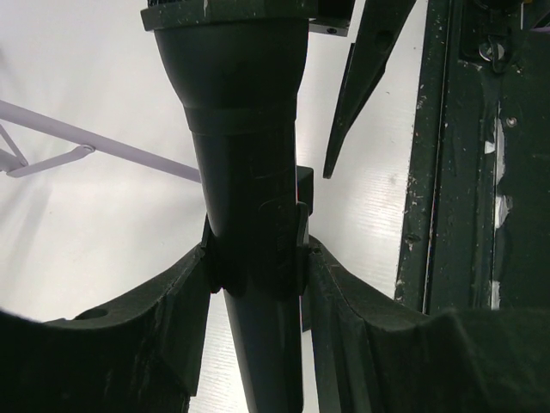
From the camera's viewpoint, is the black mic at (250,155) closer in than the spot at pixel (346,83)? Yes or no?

Yes.

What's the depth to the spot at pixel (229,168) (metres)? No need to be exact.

~0.11 metres.

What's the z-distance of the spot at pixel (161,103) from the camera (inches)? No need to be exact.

~17 inches.

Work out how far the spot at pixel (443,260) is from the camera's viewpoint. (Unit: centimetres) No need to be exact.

~36 centimetres.

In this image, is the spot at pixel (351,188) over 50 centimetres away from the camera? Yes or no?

No.

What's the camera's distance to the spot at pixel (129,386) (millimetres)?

~64 millimetres.

